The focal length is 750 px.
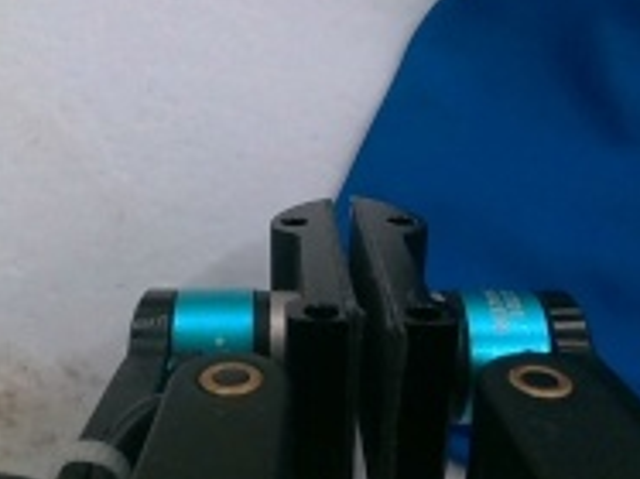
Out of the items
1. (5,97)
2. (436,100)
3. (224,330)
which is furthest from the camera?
(436,100)

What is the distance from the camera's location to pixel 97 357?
110 millimetres

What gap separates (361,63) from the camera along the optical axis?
14.9 cm

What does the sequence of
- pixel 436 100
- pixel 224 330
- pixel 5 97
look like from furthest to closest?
pixel 436 100
pixel 5 97
pixel 224 330

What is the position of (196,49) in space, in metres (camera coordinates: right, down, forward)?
(-0.024, -0.036, 0.140)

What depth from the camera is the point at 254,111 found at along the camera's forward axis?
0.137 metres

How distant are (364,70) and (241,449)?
0.331 feet

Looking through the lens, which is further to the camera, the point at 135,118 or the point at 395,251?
the point at 135,118

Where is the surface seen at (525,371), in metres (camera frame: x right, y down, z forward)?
(0.020, 0.013, 0.075)

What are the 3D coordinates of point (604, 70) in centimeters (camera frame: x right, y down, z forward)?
(5.9, -3.5, 15.9)

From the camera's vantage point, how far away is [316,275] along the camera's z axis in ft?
0.286

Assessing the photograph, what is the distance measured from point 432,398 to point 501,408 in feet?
0.040

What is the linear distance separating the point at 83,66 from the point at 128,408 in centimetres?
7.8

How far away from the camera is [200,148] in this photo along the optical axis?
0.131 meters

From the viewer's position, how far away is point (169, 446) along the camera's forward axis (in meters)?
0.063

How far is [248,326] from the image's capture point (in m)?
0.083

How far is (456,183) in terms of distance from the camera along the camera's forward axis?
140 millimetres

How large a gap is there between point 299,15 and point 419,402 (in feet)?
0.311

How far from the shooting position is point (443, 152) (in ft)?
0.469

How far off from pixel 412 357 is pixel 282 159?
0.063m

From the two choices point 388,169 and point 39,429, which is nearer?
point 39,429

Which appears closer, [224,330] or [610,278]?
[224,330]

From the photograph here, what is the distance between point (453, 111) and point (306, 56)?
0.031 m
